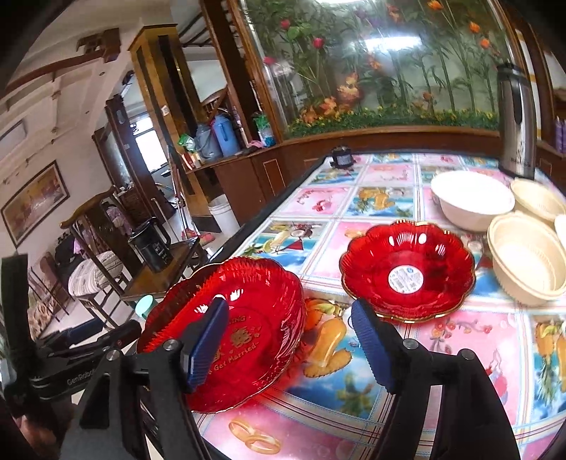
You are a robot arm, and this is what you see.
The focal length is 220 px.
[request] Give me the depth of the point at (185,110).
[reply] About 1.729 m
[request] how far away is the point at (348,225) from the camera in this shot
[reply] About 0.353 m
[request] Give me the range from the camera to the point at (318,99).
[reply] About 1.192 m
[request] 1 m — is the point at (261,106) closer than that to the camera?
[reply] Nope
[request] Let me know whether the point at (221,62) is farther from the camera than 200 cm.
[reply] Nope
